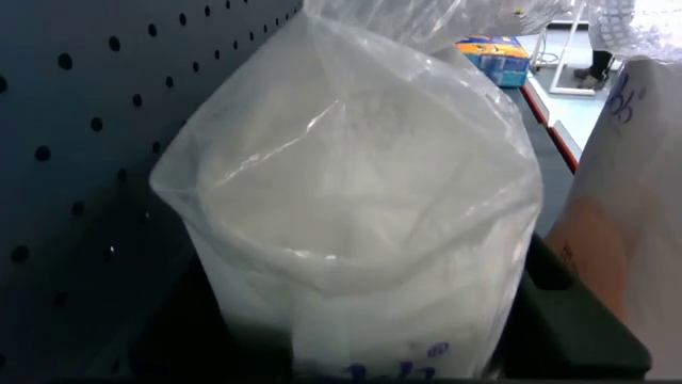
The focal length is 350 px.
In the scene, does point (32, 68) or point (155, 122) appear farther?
point (155, 122)

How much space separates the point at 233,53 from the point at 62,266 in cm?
19.8

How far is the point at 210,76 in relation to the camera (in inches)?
9.92

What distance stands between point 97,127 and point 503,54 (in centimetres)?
55.4

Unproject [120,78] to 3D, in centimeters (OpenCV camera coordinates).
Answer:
(-11.1, -6.0, 17.6)

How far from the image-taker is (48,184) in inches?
5.70

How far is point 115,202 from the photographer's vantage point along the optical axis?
0.586ft

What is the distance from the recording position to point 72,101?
15.2cm

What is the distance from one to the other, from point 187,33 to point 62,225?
5.44 inches

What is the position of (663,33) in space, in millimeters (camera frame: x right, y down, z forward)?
(133, -69, 149)

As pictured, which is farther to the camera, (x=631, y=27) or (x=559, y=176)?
(x=559, y=176)

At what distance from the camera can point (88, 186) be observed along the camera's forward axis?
0.534 feet

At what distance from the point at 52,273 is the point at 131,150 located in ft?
0.226

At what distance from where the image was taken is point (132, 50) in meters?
0.182

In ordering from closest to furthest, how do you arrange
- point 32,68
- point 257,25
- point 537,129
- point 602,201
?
point 32,68 → point 602,201 → point 257,25 → point 537,129

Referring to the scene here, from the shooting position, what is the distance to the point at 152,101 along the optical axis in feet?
0.652

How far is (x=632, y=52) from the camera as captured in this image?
15.0 cm

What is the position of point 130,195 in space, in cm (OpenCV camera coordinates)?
(-11.3, -0.2, 18.8)

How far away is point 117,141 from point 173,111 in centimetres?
4.7

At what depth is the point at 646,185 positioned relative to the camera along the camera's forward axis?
15.6cm

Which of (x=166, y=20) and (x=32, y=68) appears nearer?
(x=32, y=68)

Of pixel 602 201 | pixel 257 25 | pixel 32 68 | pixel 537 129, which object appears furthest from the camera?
pixel 537 129

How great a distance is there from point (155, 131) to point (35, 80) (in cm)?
6.7
